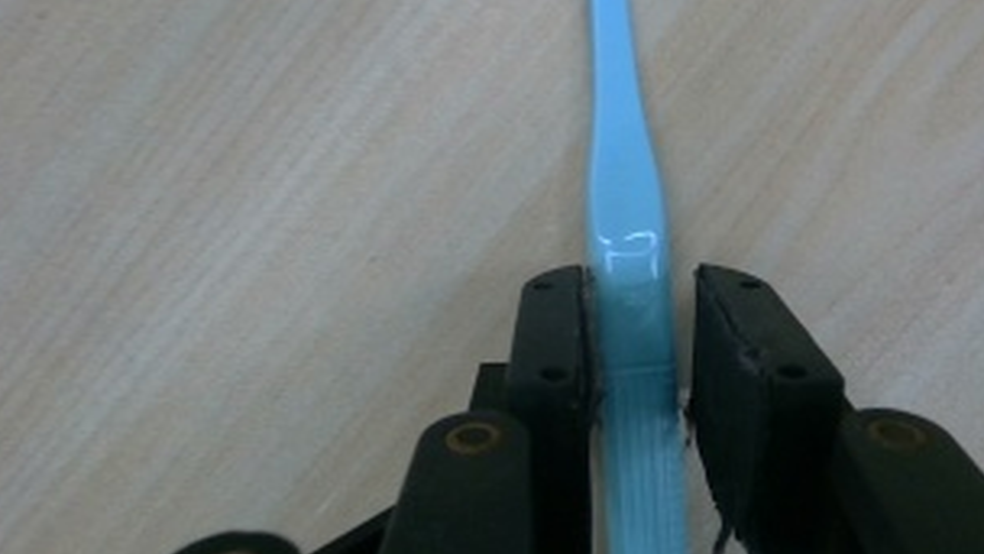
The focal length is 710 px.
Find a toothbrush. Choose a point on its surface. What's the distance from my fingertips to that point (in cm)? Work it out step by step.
Where the fingertips would meet: pixel (646, 322), depth ≈ 11.4 cm
Toothbrush: pixel (626, 215), depth ≈ 10.9 cm
Ahead = object depth - fingertip depth = 10.9 - 11.4 = -0.5 cm
Right of the fingertips ≈ -0.3 cm
Down from the fingertips ≈ -1.7 cm
Straight-line distance = √(ahead² + right² + down²) = √((-0.5)² + (-0.3)² + (-1.7)²) = 1.8 cm
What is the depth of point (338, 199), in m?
0.108
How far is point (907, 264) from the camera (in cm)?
11.4
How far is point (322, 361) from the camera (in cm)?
11.0
